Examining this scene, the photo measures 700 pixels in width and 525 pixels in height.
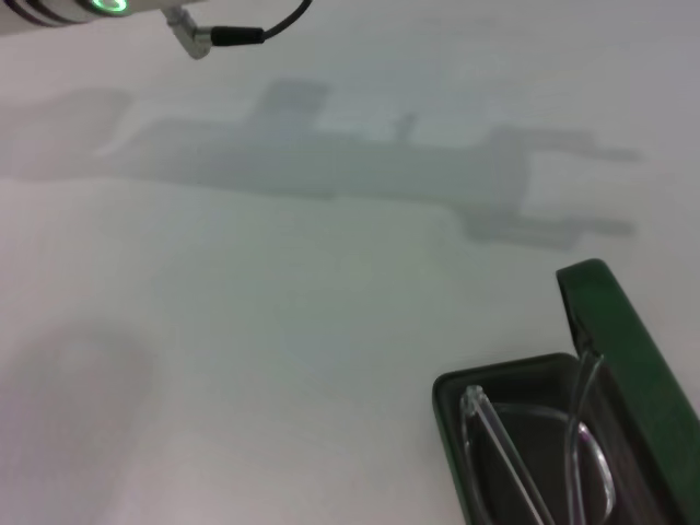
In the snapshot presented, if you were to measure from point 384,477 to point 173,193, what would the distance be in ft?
0.705

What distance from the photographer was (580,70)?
0.440 meters

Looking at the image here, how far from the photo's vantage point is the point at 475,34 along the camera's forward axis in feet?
1.574

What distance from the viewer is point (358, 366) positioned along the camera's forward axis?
1.003 ft

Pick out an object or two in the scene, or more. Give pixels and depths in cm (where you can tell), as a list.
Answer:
- case [623, 362]: 21.9 cm
- glasses [536, 461]

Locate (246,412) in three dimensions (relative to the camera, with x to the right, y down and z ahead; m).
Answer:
(-0.049, 0.066, 0.296)

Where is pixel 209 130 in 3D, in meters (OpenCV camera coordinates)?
(-0.095, -0.087, 0.430)

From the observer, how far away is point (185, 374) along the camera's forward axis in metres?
0.312

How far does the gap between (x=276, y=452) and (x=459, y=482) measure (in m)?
0.078

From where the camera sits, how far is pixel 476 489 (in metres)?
0.259

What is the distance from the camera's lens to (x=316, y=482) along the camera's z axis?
27.2cm

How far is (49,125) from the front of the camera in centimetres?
44.6

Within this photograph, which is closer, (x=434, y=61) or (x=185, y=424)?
(x=185, y=424)

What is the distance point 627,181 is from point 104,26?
0.404 meters

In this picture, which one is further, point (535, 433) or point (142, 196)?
point (142, 196)

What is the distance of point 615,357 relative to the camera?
221mm

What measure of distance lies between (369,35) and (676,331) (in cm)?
30.4

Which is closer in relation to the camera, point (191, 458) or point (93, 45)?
point (191, 458)
